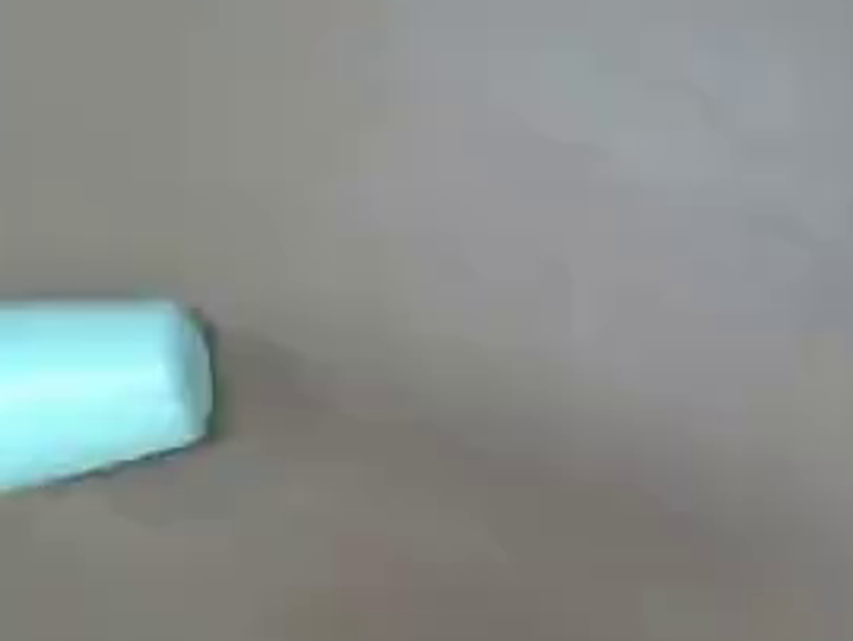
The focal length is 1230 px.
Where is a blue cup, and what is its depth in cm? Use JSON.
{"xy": [61, 388], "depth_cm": 45.6}
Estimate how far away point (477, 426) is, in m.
0.500
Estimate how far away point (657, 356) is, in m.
0.489
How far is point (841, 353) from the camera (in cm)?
48.2
